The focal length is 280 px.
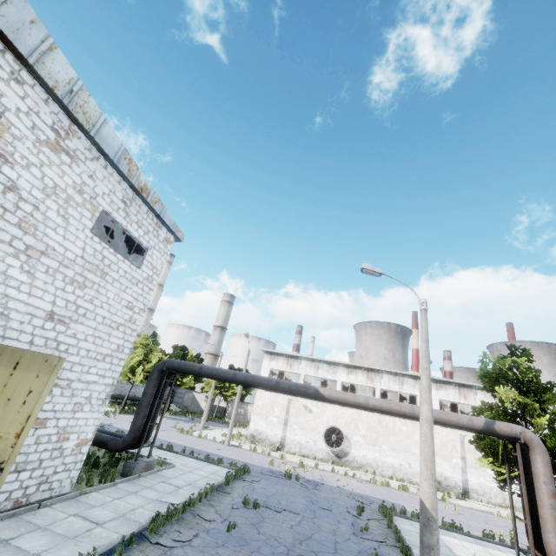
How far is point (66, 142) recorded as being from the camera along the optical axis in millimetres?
8727

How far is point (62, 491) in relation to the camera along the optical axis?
978cm

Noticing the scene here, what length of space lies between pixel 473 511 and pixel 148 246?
29160mm

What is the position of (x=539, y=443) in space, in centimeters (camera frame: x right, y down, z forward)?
(1003, 634, 1065)

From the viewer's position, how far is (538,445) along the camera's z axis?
418 inches

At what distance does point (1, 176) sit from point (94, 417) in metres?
8.77

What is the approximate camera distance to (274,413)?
30.5 meters

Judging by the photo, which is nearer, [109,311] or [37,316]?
[37,316]

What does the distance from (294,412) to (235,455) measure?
935 centimetres

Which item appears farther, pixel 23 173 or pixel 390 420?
pixel 390 420

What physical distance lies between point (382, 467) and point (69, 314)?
29744 mm

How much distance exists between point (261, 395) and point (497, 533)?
69.7ft

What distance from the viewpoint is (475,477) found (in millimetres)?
25250

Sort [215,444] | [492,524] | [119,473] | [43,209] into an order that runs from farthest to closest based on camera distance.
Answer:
[215,444] → [492,524] → [119,473] → [43,209]

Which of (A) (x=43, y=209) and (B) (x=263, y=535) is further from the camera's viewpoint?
(B) (x=263, y=535)

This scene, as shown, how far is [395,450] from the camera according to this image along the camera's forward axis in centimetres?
2716

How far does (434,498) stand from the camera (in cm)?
809

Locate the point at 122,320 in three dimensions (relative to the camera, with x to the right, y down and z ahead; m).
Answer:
(-6.52, 1.77, 11.68)

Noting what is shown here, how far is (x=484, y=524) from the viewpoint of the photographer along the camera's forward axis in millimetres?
17797

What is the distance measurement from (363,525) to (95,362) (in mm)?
14009

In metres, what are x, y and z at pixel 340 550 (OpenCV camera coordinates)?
(2.28, 9.84, 10.05)

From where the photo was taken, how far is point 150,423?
45.5 feet

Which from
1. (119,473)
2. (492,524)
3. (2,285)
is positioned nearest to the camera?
(2,285)
